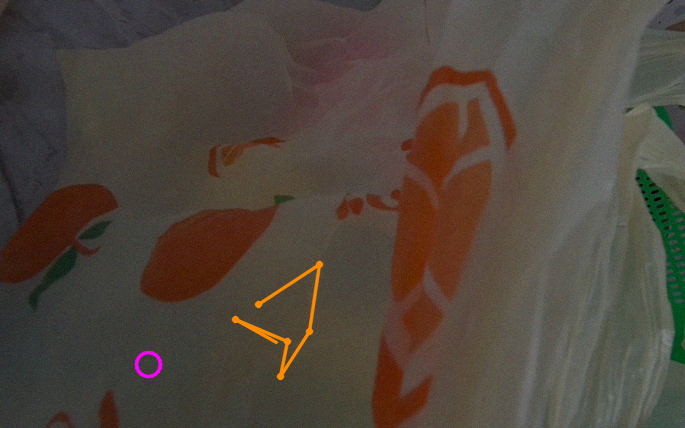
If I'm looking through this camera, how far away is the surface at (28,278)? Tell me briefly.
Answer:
Looks like 19.9 centimetres.
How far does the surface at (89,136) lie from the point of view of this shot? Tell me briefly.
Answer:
I'd estimate 24.8 centimetres.
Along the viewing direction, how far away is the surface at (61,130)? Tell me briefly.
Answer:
Depth: 25.1 centimetres.
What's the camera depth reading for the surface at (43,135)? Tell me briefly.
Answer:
The surface at (43,135) sits about 24.7 centimetres away.
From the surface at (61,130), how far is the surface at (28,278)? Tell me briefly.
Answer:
~7.9 centimetres
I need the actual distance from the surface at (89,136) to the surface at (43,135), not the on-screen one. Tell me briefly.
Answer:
About 1.8 centimetres apart.
